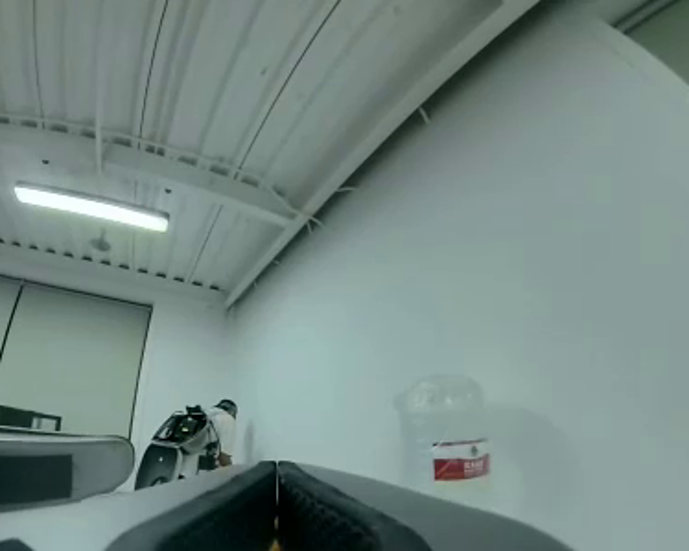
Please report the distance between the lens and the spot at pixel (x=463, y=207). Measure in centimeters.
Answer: 120.2 cm, roughly.
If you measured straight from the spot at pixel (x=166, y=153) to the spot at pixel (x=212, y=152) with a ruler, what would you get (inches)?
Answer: About 12.9 in.
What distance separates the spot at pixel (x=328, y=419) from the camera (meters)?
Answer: It's 1.441 m away.
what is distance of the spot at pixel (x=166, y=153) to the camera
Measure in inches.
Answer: 64.6 in from the camera.
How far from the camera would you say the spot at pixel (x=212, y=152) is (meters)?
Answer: 1.721 m from the camera.
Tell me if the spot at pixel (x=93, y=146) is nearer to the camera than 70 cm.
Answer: Nope.
